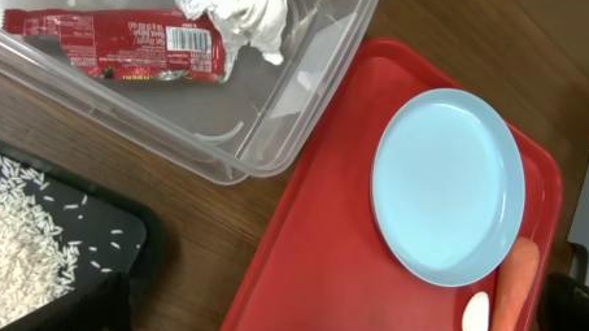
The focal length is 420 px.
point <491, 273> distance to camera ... 16 in.
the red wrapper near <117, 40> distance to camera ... 11 in.
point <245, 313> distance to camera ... 13 in.
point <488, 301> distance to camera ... 16 in.
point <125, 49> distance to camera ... 11 in.
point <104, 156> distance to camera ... 12 in.
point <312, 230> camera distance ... 14 in.
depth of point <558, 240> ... 18 in.
